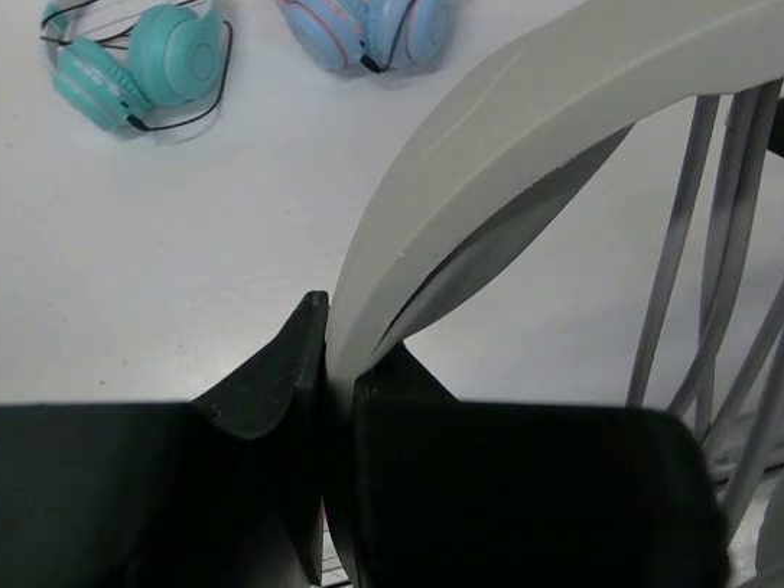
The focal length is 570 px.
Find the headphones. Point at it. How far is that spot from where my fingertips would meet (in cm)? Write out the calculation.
Where the fingertips would meet: pixel (347, 310), depth ≈ 14.9 cm
Headphones: pixel (176, 54), depth ≈ 47.9 cm
Ahead = object depth - fingertip depth = 47.9 - 14.9 = 33.0 cm
Right of the fingertips ≈ -15.9 cm
Down from the fingertips ≈ -18.0 cm
Straight-line distance = sqrt(ahead^2 + right^2 + down^2) = sqrt(33.0^2 + (-15.9)^2 + (-18.0)^2) = 40.8 cm
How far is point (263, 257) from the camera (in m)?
0.500
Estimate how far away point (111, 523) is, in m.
0.030
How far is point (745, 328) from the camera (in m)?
0.440
